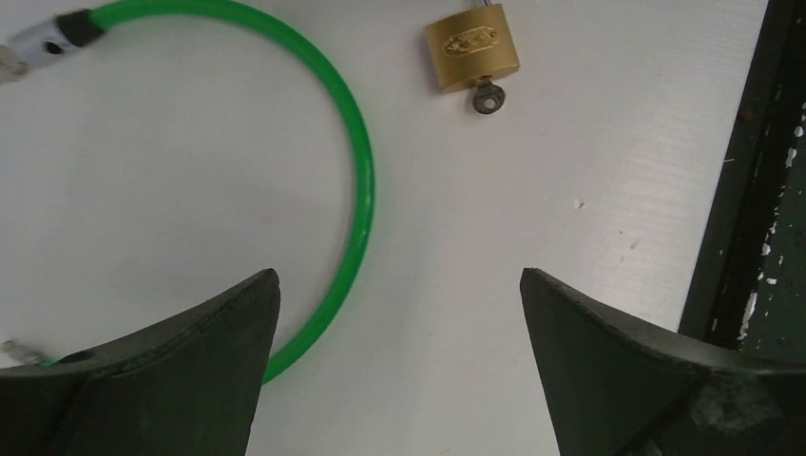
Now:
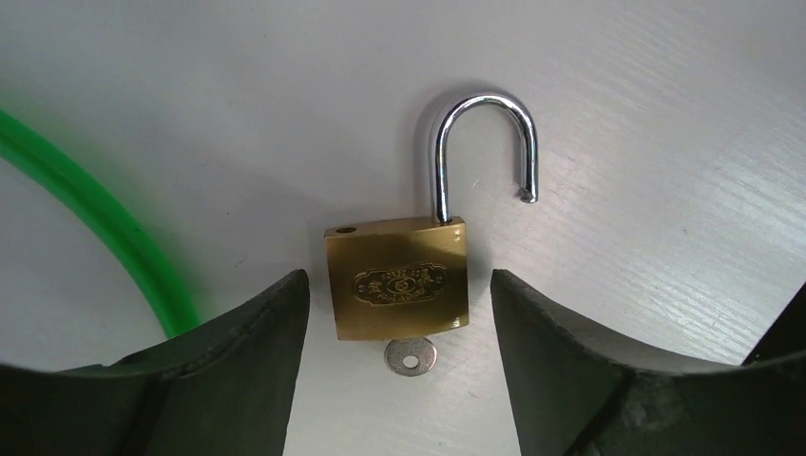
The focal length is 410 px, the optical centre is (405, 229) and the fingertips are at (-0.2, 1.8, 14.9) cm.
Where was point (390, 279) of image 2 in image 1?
[465, 39]
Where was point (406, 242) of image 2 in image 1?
[469, 16]
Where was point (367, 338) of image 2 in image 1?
[459, 84]
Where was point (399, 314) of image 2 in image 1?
[474, 57]
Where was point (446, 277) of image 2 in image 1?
[497, 33]
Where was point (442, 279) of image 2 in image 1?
[495, 35]
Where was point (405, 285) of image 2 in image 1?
[474, 40]
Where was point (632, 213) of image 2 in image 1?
out of view
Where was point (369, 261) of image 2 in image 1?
[450, 31]
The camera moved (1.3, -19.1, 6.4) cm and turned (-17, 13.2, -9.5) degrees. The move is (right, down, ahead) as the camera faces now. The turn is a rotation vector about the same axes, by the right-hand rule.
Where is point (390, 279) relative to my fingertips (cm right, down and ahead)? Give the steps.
In image 1: (465, 39)
Lens distortion: small
Without the rotation = (465, 39) rotated by (17, -13.2, 9.5) degrees = (420, -124)
Shift in y = -124 - 279 = -403 px
Pixels from centre = -124 - 229 = -353 px
Depth = (focal length * move down - pixels from centre * move ahead) / shift = (410 * (-19.1) - (-353) * 6.4) / (-403) = (-7831 - (-2259.2)) / (-403) = -5571.8 / (-403) = 13.8 cm
Right of the camera = (x - centre x) * depth / focal length = (390 - 405) * 13.8 / 410 = -0.5 cm
Down from the camera = (y - centre y) * depth / focal length = (279 - 229) * 13.8 / 410 = 1.7 cm
Offset = (right, down, depth) - fingertips = (-0.5, 1.7, 13.8) - (-0.2, 1.8, 14.9) = (-0.3, -0.1, -1.1) cm
Between the fingers? yes
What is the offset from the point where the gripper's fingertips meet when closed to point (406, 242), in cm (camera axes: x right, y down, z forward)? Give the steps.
In image 1: (469, 16)
Lens distortion: small
Without the rotation = (469, 16) rotated by (17, -13.2, 9.5) degrees = (430, -155)
Shift in y = -155 - 242 = -397 px
Pixels from centre = -155 - 229 = -384 px
Depth = (focal length * move down - pixels from centre * move ahead) / shift = (410 * (-19.1) - (-384) * 6.4) / (-397) = (-7831 - (-2457.6)) / (-397) = -5373.4 / (-397) = 13.5 cm
Right of the camera = (x - centre x) * depth / focal length = (406 - 405) * 13.5 / 410 = 0.0 cm
Down from the camera = (y - centre y) * depth / focal length = (242 - 229) * 13.5 / 410 = 0.4 cm
Offset = (right, down, depth) - fingertips = (0.0, 0.4, 13.5) - (-0.2, 1.8, 14.9) = (0.2, -1.4, -1.4) cm
Between the fingers? no
